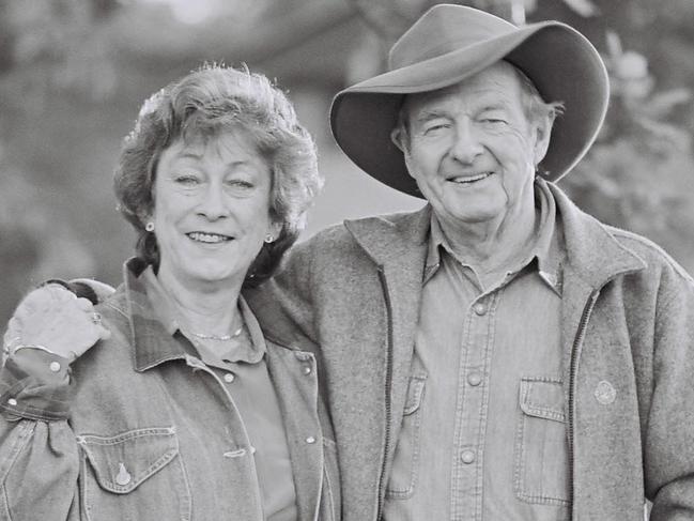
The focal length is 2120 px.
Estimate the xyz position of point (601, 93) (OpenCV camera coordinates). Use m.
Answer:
(0.65, -0.43, 5.43)

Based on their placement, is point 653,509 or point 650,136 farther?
point 650,136

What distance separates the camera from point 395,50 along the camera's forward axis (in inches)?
216

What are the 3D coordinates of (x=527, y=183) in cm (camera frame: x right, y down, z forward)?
(45, -19, 524)

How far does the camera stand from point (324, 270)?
554cm

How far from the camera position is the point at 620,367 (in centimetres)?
481

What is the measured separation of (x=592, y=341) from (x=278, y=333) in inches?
35.0

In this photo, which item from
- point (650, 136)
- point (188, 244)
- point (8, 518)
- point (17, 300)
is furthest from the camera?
point (17, 300)

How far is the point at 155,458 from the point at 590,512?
971 millimetres

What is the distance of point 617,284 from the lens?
16.2 ft

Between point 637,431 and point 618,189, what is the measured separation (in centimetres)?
203

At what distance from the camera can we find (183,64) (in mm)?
9067

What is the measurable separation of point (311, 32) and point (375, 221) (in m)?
3.36

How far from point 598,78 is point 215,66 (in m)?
0.97

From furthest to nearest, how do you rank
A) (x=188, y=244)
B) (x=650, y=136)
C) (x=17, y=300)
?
(x=17, y=300) > (x=650, y=136) > (x=188, y=244)

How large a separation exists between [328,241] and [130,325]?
0.99 meters

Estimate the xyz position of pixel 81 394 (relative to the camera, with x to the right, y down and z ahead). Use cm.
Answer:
(-56, 28, 450)

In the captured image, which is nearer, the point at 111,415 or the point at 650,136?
the point at 111,415

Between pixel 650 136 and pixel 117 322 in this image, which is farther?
pixel 650 136

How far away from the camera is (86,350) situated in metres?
4.52

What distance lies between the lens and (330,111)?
18.4 feet

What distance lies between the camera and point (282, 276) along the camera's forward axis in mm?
5718

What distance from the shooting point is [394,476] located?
16.3ft
